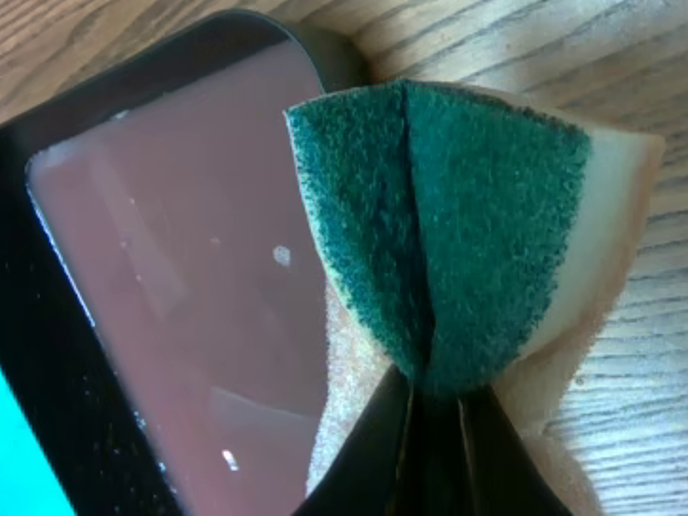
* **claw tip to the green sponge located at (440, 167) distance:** 37 mm
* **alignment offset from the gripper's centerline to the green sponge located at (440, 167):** right by 1 mm, up by 37 mm
